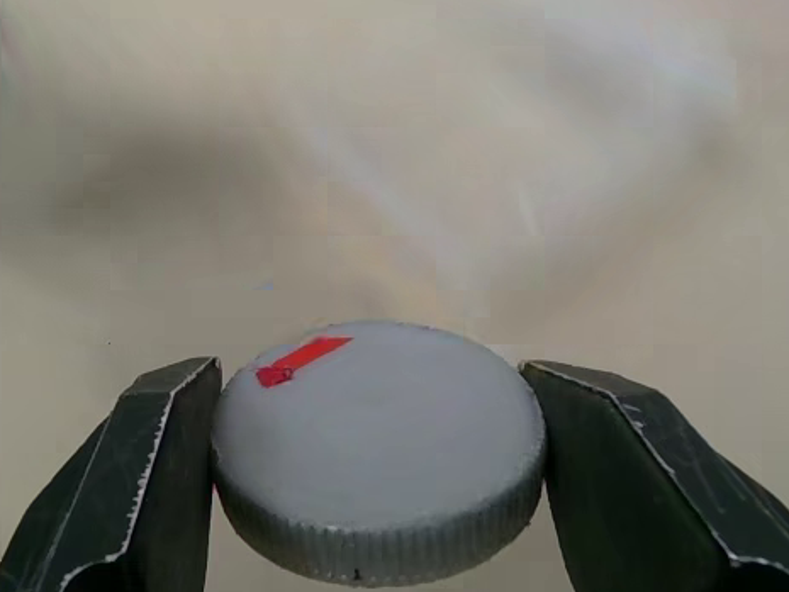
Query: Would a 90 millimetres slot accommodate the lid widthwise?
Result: yep
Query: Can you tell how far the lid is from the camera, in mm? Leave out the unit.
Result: 86
